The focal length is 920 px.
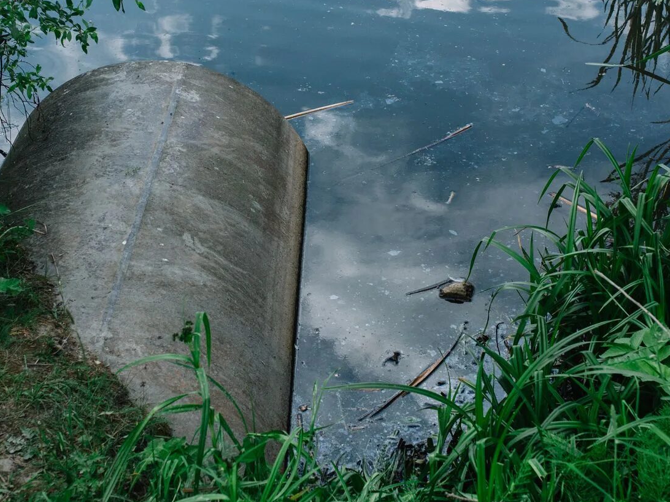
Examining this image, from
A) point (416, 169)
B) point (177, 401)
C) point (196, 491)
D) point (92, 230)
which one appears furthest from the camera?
point (416, 169)

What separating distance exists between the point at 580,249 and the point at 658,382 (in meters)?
1.39

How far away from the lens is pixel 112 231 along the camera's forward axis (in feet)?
10.6

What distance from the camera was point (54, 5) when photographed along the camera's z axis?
3.61 meters

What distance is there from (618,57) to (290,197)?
2908mm

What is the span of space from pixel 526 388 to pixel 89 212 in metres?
1.66

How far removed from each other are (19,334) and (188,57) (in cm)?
339

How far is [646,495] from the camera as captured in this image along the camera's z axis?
205 cm

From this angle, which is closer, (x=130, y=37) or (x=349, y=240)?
(x=349, y=240)

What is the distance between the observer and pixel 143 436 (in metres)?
2.51

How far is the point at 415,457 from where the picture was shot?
10.3 feet

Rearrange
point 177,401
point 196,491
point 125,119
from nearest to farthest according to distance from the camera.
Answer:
point 196,491 < point 177,401 < point 125,119

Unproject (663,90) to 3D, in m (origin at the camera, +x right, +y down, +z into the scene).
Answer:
(2.01, -0.99, 5.72)

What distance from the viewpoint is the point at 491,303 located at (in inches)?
153

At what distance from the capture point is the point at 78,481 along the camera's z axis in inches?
89.3

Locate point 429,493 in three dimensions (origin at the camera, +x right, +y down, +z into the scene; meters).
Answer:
(0.25, 0.65, 2.49)

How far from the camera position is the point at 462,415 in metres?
2.64

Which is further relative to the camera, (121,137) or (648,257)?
(121,137)

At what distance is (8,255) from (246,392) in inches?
38.5

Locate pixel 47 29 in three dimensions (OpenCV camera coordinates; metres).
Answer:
(-1.18, -0.91, 3.68)

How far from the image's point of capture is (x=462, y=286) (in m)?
4.07

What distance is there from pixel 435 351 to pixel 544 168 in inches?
64.9

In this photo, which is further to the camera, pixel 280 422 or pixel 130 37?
pixel 130 37
